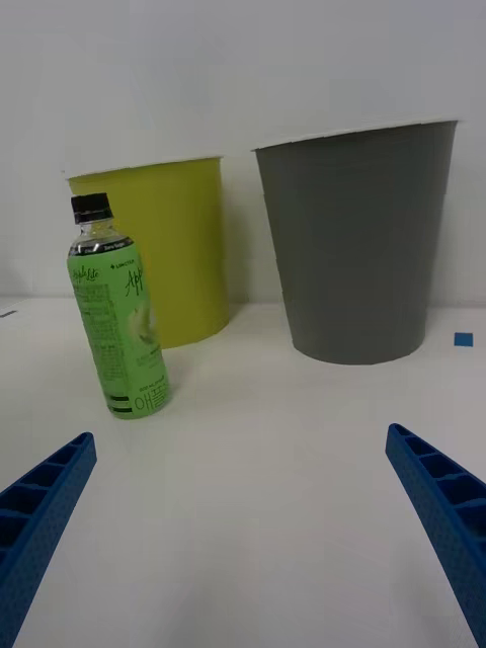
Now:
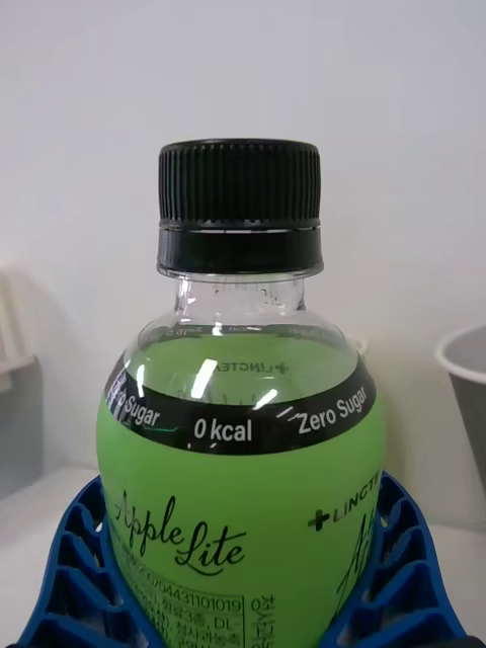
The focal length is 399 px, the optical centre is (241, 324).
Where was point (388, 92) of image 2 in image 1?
out of view
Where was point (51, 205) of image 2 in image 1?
out of view
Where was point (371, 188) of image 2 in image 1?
[237, 37]
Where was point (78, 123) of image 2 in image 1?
out of view
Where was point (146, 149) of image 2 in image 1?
out of view
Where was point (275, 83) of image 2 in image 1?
out of view
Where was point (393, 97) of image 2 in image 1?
out of view
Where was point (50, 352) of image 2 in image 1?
out of view
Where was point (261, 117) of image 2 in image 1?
out of view
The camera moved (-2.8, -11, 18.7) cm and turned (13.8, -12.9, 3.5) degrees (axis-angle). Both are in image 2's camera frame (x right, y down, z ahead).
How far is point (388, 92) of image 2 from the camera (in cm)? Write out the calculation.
Match in image 1: out of view, so can't triangulate
Depth ≈ 35.6 cm
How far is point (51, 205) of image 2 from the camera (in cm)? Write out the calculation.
Match in image 1: out of view, so can't triangulate
Depth ≈ 71.2 cm
